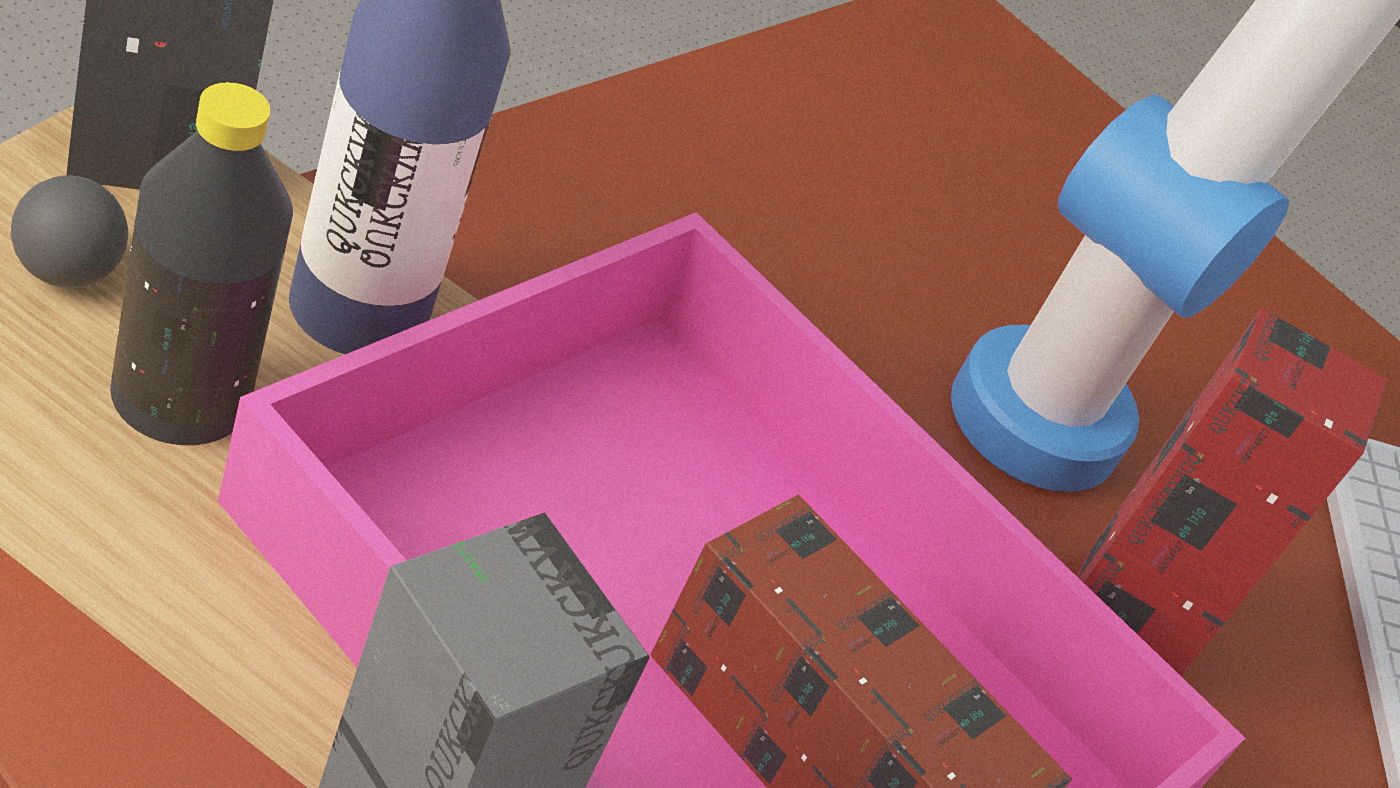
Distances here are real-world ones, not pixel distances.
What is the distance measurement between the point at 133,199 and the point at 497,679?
49.0 centimetres

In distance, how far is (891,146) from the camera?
4.342 feet

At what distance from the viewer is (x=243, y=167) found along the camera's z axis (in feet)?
2.850

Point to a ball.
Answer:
[69, 231]

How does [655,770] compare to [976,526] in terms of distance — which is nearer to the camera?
[655,770]

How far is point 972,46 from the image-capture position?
4.728ft

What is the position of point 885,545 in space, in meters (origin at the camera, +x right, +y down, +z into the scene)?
(0.100, 0.081, 1.062)

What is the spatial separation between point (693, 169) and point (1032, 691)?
406mm

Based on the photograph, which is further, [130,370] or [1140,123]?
[1140,123]

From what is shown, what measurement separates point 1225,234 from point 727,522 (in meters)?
0.294

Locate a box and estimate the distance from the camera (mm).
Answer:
[1232, 486], 966 mm

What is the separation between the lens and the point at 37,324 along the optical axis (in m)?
0.989

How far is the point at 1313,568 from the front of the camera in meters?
1.163

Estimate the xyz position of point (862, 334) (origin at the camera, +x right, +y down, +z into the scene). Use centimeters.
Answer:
(9.7, -3.6, 118.1)

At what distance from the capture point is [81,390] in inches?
38.14

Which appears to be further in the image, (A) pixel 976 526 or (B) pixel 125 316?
(A) pixel 976 526

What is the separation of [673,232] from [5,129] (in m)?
1.551

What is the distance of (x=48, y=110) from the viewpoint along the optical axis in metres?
2.414

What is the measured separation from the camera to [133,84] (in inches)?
40.25
